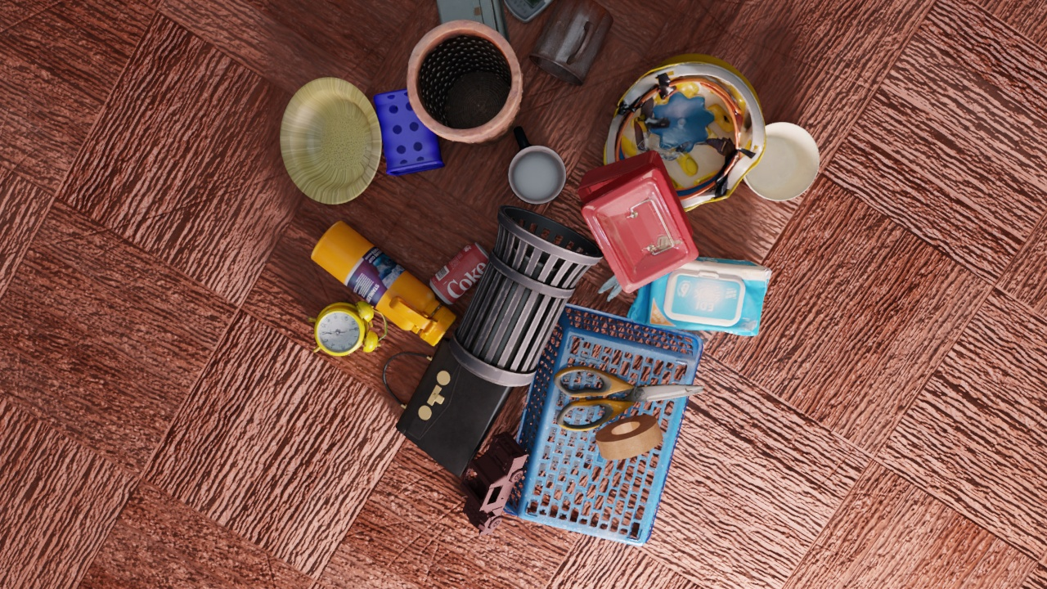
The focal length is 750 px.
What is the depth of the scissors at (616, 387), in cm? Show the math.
Edge pixels: (562, 392), (703, 386)
Real span across the view: about 20.9 cm
Apparent span = sqrt((703 - 562)^2 + (392 - 386)^2) = 141 px
Distance from the camera = focal length * real span / apparent span = 750 * 20.9 / 141 = 111.2 cm
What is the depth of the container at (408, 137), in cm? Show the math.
Edge pixels: (400, 89), (416, 172)
Real span across the view: about 12.7 cm
Apparent span = sqrt((416 - 400)^2 + (172 - 89)^2) = 85 px
Distance from the camera = focal length * real span / apparent span = 750 * 12.7 / 85 = 112.1 cm
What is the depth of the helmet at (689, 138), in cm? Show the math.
Edge pixels: (627, 89), (757, 164)
Real span across the view: about 21.9 cm
Apparent span = sqrt((757 - 627)^2 + (164 - 89)^2) = 150 px
Distance from the camera = focal length * real span / apparent span = 750 * 21.9 / 150 = 109.5 cm
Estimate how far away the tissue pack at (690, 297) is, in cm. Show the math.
Edge pixels: (638, 290), (763, 302)
Real span across the view: about 19.4 cm
Apparent span = sqrt((763 - 638)^2 + (302 - 290)^2) = 126 px
Distance from the camera = focal length * real span / apparent span = 750 * 19.4 / 126 = 115.5 cm
